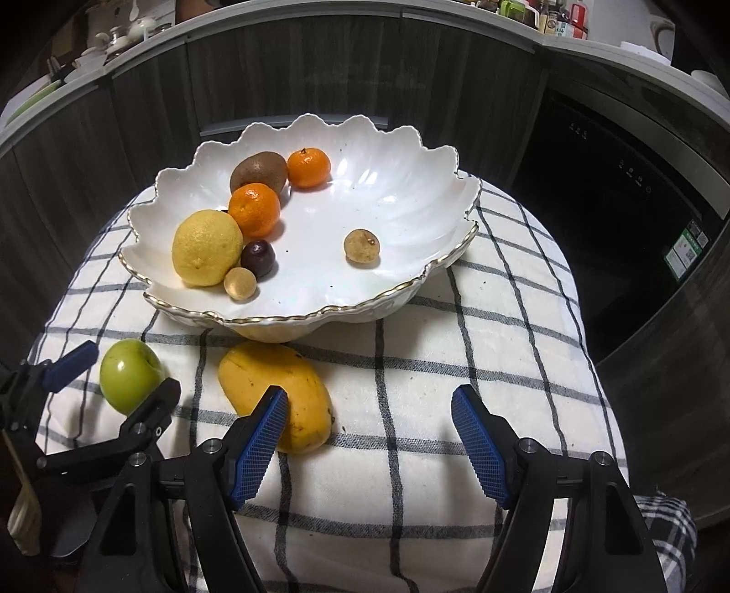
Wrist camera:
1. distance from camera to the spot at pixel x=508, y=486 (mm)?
62
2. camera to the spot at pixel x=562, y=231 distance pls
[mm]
506
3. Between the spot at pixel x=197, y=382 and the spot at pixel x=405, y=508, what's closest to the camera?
spot at pixel x=405, y=508
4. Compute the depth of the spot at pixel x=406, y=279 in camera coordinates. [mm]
188
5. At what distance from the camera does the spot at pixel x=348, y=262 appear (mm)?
214
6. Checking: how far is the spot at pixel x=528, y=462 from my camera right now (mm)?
65
